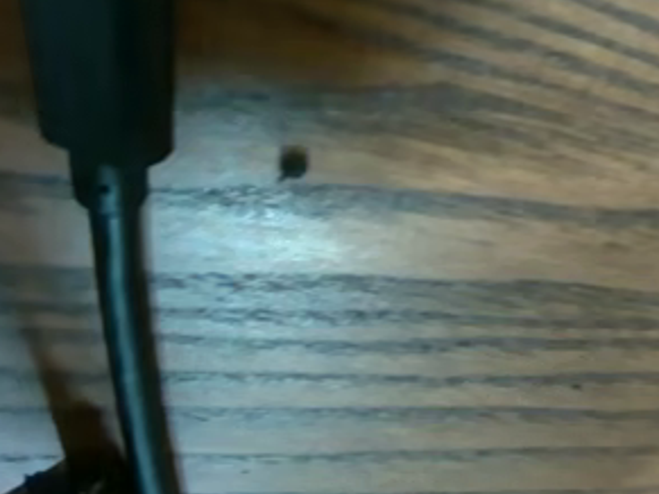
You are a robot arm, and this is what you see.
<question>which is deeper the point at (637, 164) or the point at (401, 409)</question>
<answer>the point at (401, 409)</answer>
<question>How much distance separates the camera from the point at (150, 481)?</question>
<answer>9.6 cm</answer>
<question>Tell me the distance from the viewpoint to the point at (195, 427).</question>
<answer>10.0 cm</answer>
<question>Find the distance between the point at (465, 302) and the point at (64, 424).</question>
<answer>5.2 cm</answer>
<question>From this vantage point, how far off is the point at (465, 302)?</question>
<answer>9.2 cm</answer>
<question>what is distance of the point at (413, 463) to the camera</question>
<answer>10.9 cm</answer>
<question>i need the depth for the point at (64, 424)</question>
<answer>9.7 cm</answer>
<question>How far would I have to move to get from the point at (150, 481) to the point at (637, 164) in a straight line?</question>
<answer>7.1 cm</answer>
